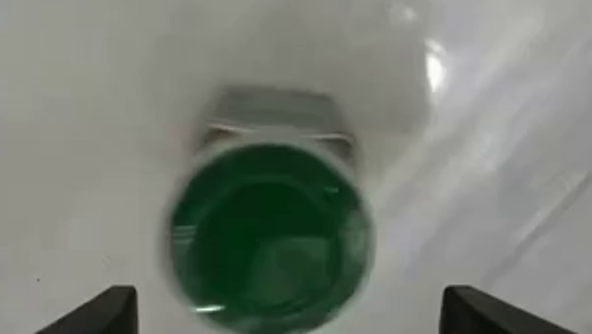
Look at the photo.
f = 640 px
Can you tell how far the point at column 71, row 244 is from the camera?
~24.9 cm

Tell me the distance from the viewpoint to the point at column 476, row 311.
~9.5 cm

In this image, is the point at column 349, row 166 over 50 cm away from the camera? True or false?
False

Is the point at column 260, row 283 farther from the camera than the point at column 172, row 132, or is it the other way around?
The point at column 172, row 132

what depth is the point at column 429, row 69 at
~23.7 cm

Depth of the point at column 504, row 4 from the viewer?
~23.2 cm

